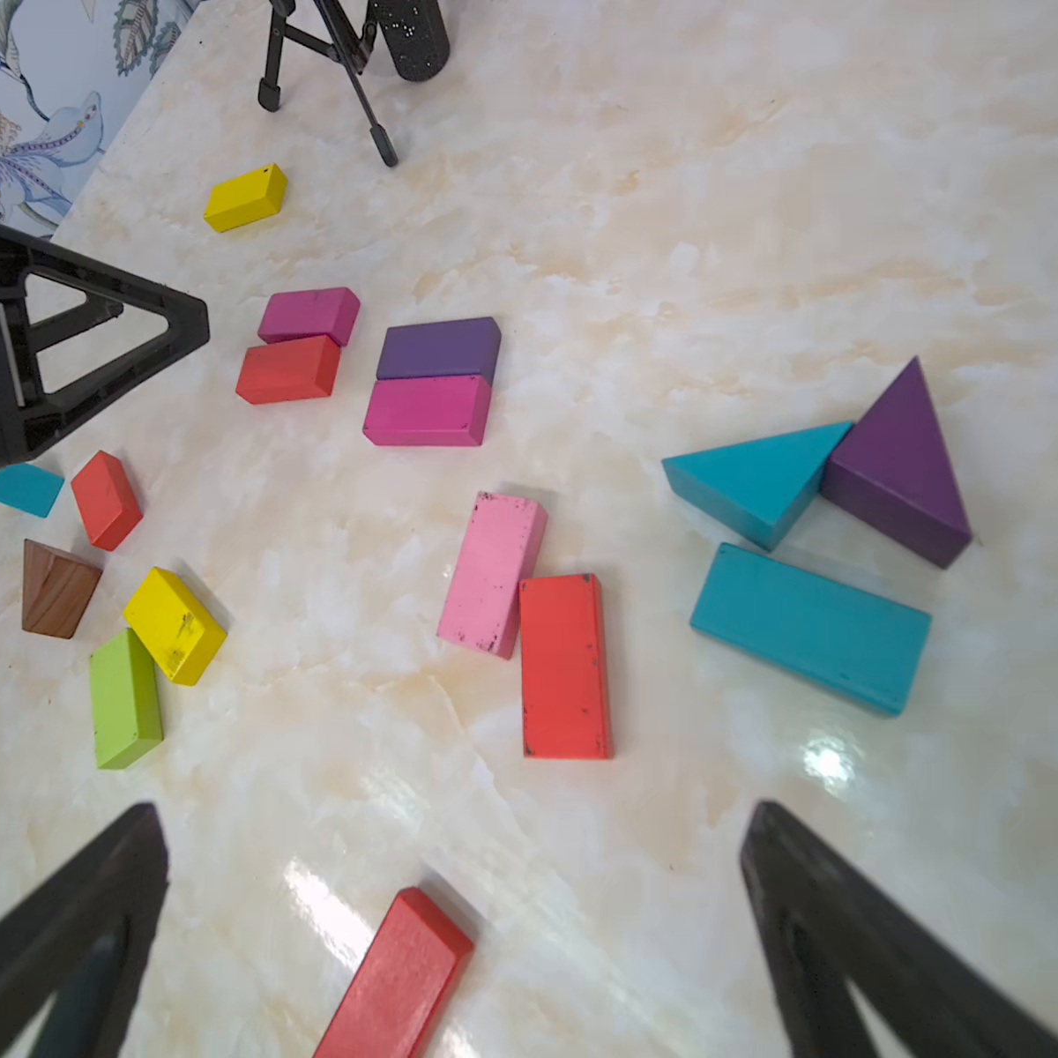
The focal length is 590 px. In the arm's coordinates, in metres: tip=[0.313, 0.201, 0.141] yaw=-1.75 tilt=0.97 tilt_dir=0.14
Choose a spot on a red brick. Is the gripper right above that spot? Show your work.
Red brick: at (562, 665)
Where the gripper would land: (613, 826)
Gap right in the picture ≈ -0.010 m
Gap up in the picture ≈ 0.049 m
Picture right, in the arm's axes = (cos(yaw), sin(yaw)) = (cos(-1.75), sin(-1.75)) = (-0.178, -0.984)
Picture up, in the arm's axes = (-sin(yaw), cos(yaw)) = (0.984, -0.178)
Move = gap right × picture right + gap up × picture up = -0.010 × (-0.178, -0.984) + 0.049 × (0.984, -0.178) = (0.050, 0.001) m
New position = tip + move = (0.313, 0.201) + (0.050, 0.001) = (0.363, 0.202) m
Distance to move = √(0.050² + 0.001²) = 0.050 m
Lined up (within 0.02 m)? 0.050 ≥ 0.02, so no
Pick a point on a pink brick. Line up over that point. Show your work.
Pink brick: at (490, 572)
Where the gripper would land: (613, 826)
Gap right in the picture ≈ -0.038 m
Gap up in the picture ≈ 0.086 m
Picture right, in the arm's axes = (cos(yaw), sin(yaw)) = (cos(-1.75), sin(-1.75)) = (-0.178, -0.984)
Picture up, in the arm's axes = (-sin(yaw), cos(yaw)) = (0.984, -0.178)
Move = gap right × picture right + gap up × picture up = -0.038 × (-0.178, -0.984) + 0.086 × (0.984, -0.178) = (0.091, 0.022) m
New position = tip + move = (0.313, 0.201) + (0.091, 0.022) = (0.404, 0.223) m
Distance to move = √(0.091² + 0.022²) = 0.094 m
Lined up to begin with (within 0.02 m)? 0.094 ≥ 0.02, so no
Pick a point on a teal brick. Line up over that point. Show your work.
Teal brick: at (811, 627)
Where the gripper would land: (613, 826)
Gap right in the picture ≈ 0.071 m
Gap up in the picture ≈ 0.053 m
Picture right, in the arm's axes = (cos(yaw), sin(yaw)) = (cos(-1.75), sin(-1.75)) = (-0.178, -0.984)
Picture up, in the arm's axes = (-sin(yaw), cos(yaw)) = (0.984, -0.178)
Move = gap right × picture right + gap up × picture up = 0.071 × (-0.178, -0.984) + 0.053 × (0.984, -0.178) = (0.040, -0.079) m
New position = tip + move = (0.313, 0.201) + (0.040, -0.079) = (0.353, 0.122) m
Distance to move = √(0.040² + (-0.079)²) = 0.089 m
Lined up to begin with (within 0.02 m)? 0.089 ≥ 0.02, so no
